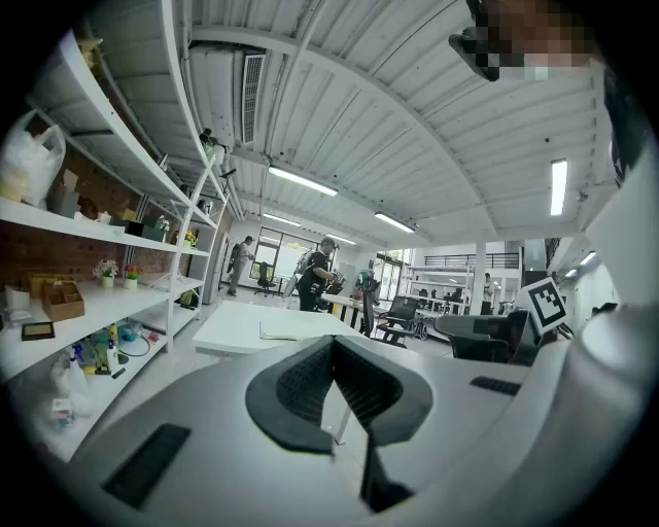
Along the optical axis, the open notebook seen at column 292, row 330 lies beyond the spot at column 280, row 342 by 0.15 metres.
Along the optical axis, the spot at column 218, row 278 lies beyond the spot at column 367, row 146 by 1.12 metres.
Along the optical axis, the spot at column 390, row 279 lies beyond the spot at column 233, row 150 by 2.80 metres.
